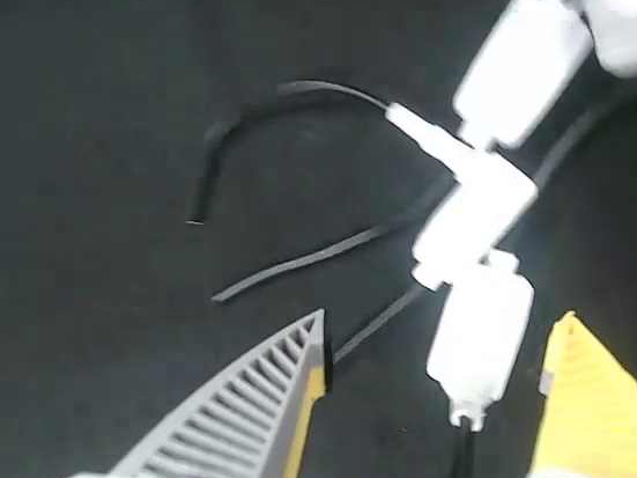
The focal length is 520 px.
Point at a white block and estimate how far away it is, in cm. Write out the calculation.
Pixel: (481, 333)
Opposite edges: (439, 325), (517, 351)
Span in the image = √((517 − 439)² + (351 − 325)²) = 82 px
True span ≈ 3.1 cm
Depth = focal length × true span / span in the image = 520 × 3.1 / 82 = 19.7 cm
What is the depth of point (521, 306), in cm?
20.1
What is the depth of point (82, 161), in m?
0.24
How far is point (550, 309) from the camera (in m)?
0.21
